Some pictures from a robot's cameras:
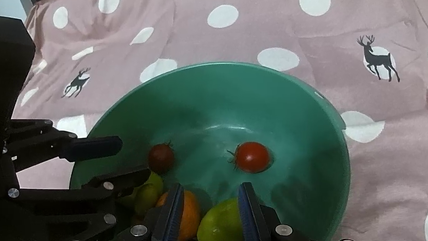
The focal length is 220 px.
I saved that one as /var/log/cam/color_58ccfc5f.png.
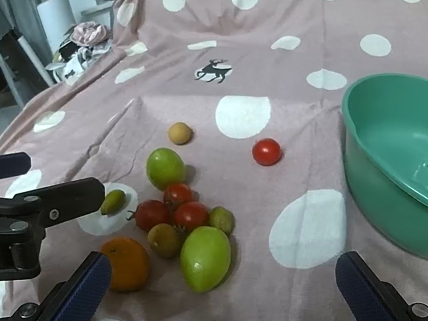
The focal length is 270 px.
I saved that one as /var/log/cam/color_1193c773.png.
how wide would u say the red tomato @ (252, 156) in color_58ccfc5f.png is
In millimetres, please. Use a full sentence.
The real-world width of the red tomato @ (252, 156) in color_58ccfc5f.png is close to 38 millimeters.

